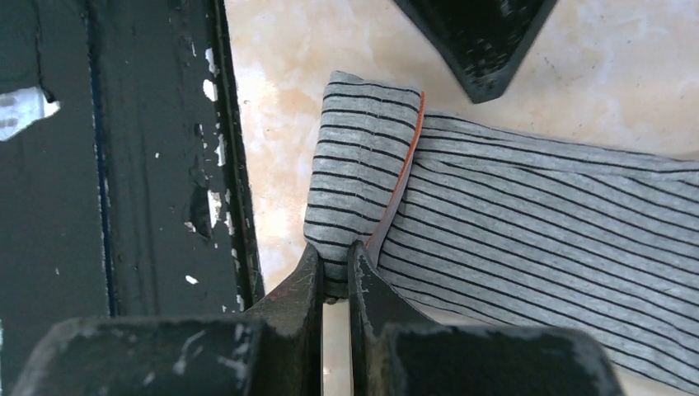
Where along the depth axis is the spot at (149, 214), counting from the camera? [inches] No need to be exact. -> Approx. 7 in.
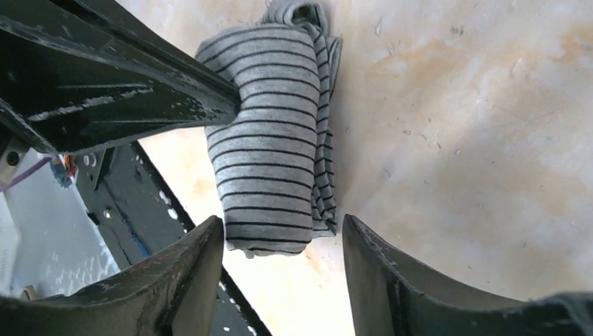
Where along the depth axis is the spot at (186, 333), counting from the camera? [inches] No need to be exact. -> Approx. 4 in.
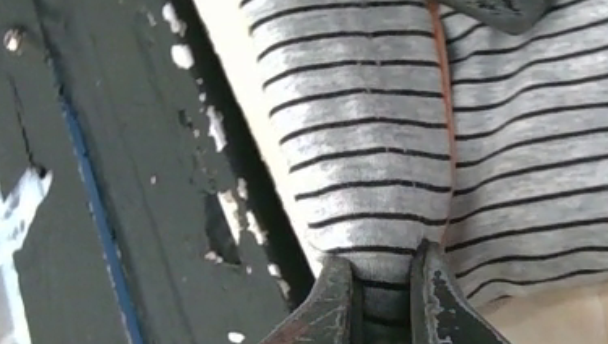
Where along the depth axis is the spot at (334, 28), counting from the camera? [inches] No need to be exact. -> Approx. 6 in.
